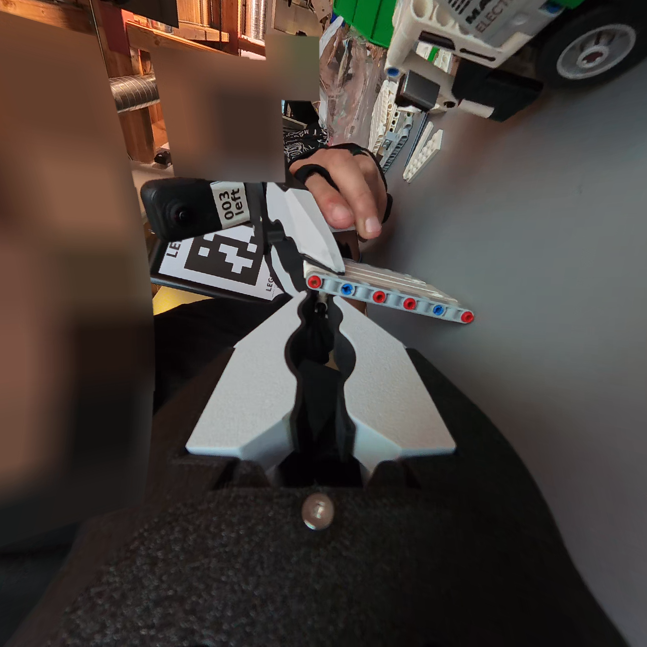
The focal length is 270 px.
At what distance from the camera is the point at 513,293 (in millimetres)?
119

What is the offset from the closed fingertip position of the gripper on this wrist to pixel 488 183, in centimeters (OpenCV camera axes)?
(9.1, -6.1, -0.4)

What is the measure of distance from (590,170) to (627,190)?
18 mm

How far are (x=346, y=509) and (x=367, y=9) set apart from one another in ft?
1.548

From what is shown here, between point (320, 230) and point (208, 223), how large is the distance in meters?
0.135

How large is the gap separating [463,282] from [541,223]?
4.8 centimetres

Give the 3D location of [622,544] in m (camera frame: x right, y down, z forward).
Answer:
(0.078, 0.057, 0.071)

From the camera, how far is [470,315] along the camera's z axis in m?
0.138

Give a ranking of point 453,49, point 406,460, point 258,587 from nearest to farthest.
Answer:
point 258,587 < point 406,460 < point 453,49

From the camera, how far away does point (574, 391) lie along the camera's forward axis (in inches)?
3.48

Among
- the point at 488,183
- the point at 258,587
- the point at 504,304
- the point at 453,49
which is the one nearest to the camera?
the point at 258,587

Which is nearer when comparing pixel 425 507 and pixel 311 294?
pixel 425 507

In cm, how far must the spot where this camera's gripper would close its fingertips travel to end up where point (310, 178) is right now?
8.5

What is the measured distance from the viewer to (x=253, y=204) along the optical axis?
23.0cm

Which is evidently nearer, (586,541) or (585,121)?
(586,541)

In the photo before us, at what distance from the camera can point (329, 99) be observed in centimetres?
45.1

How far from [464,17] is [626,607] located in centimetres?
17.0

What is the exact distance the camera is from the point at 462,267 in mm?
157

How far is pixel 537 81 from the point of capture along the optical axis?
0.109m

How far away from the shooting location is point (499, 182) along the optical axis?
14.0cm

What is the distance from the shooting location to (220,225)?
241mm

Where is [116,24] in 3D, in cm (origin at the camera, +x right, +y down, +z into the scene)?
(-207.4, -299.8, 271.8)

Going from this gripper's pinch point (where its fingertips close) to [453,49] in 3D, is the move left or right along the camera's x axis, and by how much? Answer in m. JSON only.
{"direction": "right", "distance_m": 0.046}

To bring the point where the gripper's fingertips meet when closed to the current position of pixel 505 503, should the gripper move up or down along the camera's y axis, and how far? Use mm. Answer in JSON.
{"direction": "down", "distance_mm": 51}

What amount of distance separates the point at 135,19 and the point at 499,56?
15.094 feet

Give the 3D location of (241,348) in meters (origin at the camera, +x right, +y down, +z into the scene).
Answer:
(-0.029, 0.009, 0.095)

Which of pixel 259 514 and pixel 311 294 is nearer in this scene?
pixel 259 514
